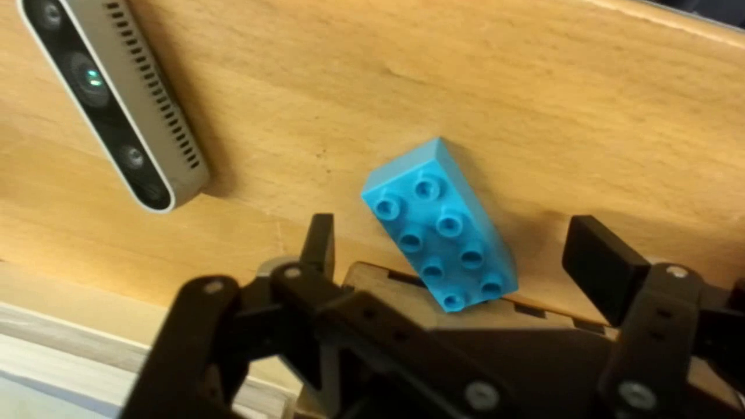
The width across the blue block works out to 34 mm.
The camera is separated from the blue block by 145 mm.
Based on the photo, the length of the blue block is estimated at 64 mm.
